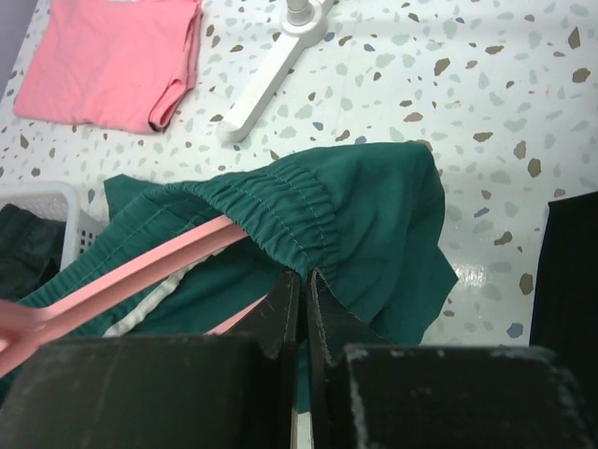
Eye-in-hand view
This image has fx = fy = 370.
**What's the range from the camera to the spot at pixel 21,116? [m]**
The depth is 0.592 m.

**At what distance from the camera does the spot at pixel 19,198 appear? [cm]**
That's 42.0 cm.

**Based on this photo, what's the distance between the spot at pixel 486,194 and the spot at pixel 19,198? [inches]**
20.5 in or so.

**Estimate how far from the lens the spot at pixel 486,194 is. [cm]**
It's 37.9 cm away.

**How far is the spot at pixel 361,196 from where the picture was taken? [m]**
The spot at pixel 361,196 sits about 0.187 m away.

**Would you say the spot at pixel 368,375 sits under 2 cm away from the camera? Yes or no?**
No.

